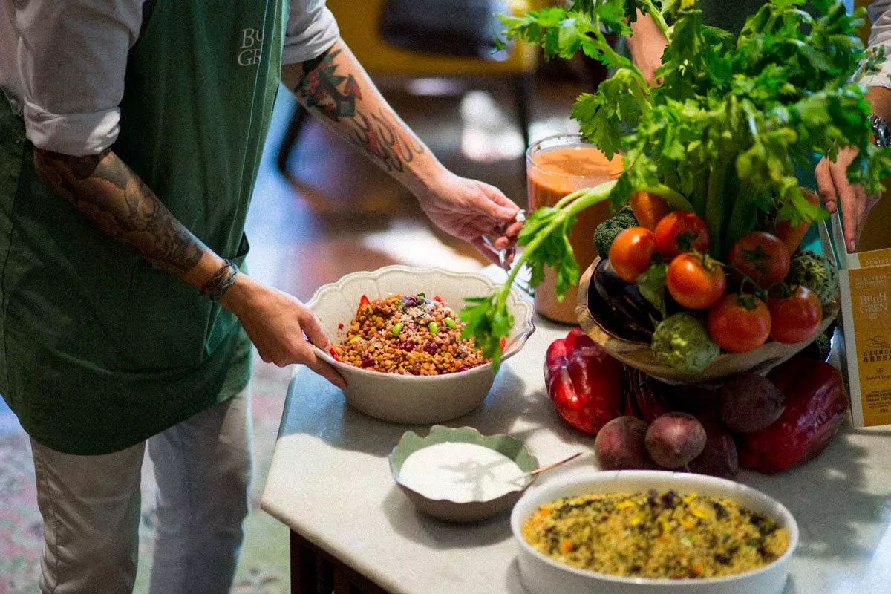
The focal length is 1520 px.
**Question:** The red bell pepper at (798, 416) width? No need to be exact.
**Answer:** About 0.1 m.

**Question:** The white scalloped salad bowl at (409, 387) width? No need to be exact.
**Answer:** About 0.2 m.

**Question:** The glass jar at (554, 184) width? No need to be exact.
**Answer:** About 0.1 m.

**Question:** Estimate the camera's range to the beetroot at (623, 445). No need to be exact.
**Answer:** About 1.5 m.

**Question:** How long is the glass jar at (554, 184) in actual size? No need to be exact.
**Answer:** About 0.2 m.

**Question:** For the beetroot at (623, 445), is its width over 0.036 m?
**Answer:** Yes.

